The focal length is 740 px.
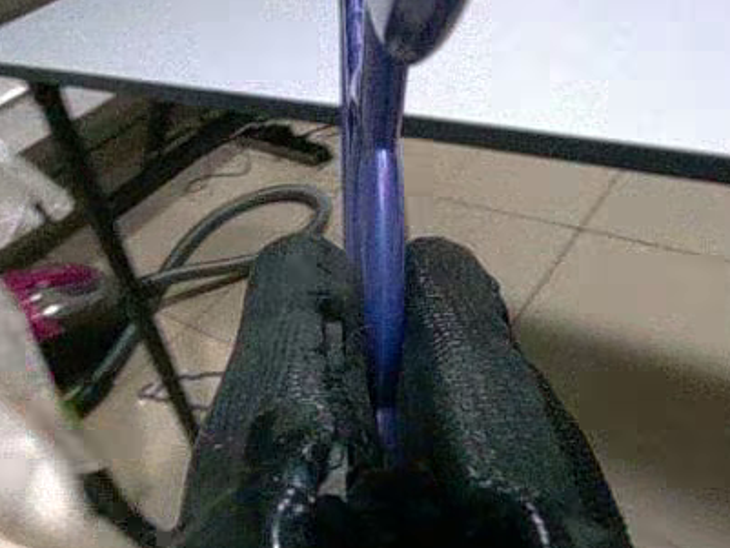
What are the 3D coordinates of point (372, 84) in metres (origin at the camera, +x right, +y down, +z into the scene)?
(0.001, -0.019, 0.074)

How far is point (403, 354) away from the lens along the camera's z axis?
0.075 meters

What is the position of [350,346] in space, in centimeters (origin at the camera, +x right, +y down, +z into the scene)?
(-0.2, 0.7, 7.1)

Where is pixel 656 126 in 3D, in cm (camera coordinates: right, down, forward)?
(13.7, -7.0, 35.4)

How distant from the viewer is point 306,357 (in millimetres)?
67

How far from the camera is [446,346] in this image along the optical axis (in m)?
0.070

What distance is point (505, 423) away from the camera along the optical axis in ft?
0.208

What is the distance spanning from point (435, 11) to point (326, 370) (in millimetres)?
32

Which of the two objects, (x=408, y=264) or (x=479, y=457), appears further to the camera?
(x=408, y=264)

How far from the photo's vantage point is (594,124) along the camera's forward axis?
36.6cm

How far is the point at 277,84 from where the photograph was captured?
1.571ft

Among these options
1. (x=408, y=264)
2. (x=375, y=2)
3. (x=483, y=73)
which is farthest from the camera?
(x=483, y=73)

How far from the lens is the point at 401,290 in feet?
0.261

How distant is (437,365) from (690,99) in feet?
1.152

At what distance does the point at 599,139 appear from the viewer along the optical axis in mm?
356

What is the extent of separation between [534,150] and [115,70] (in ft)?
1.184

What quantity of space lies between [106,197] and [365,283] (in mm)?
850

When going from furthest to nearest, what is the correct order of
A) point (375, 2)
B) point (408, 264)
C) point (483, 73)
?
1. point (483, 73)
2. point (408, 264)
3. point (375, 2)

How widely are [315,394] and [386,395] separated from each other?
1.4 cm

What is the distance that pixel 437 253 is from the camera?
8.7 cm

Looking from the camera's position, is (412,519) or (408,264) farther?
(408,264)

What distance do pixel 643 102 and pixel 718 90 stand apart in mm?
36

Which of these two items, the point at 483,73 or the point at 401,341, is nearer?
the point at 401,341
